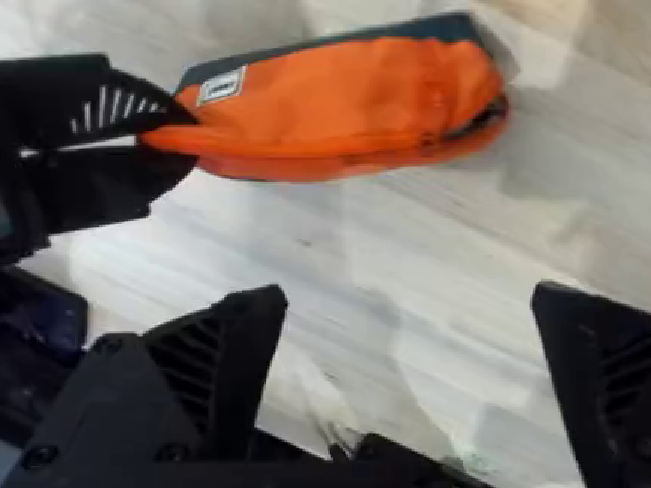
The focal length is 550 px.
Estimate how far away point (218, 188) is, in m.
0.43
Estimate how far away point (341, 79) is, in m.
0.29
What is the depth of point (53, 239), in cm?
49.3
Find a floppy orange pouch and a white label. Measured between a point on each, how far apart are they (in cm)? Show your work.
Floppy orange pouch: at (375, 99), depth ≈ 27.8 cm
White label: at (223, 87), depth ≈ 33.7 cm
Offset in the image plane ≈ 10.0 cm
Depth offset = 33.7 - 27.8 = 5.9 cm
Straight-line distance = √(offset in the image plane² + depth offset²) = √(10.0² + 5.9²) = 11.6 cm
